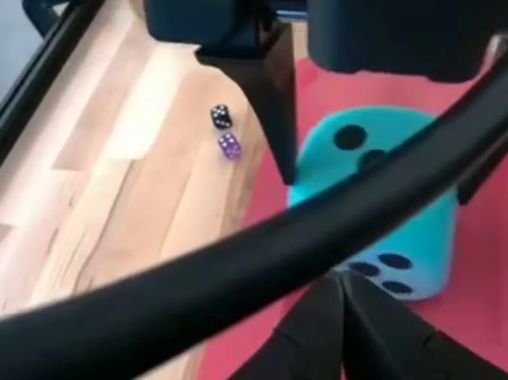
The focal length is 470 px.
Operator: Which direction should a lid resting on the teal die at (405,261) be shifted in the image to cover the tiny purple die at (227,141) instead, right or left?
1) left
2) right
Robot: 1) left
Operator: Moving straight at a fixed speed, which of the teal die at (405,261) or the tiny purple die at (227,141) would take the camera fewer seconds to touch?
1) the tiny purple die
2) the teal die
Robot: 2) the teal die
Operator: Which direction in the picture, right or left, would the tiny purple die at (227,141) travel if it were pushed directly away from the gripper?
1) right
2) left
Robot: 2) left
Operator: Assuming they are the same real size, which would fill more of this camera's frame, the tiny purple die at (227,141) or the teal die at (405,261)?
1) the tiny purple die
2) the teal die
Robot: 2) the teal die
